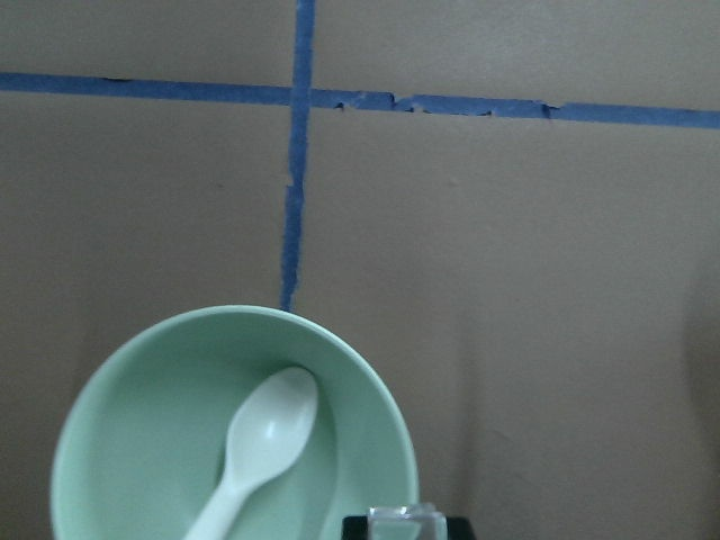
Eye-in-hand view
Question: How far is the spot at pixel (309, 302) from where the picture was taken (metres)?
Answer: 0.258 metres.

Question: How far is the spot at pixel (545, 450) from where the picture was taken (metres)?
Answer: 0.250 metres.

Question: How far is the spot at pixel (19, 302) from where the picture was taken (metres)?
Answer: 0.256 metres.

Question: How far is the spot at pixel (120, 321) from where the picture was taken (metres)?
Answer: 0.255 metres.

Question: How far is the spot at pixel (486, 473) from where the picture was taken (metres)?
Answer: 0.249 metres.

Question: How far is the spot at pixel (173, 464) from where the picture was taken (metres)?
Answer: 0.232 metres.

